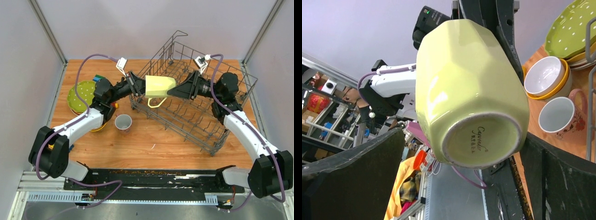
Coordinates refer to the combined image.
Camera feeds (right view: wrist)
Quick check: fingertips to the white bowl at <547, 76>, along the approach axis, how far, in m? 0.302 m
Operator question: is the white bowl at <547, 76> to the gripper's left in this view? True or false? false
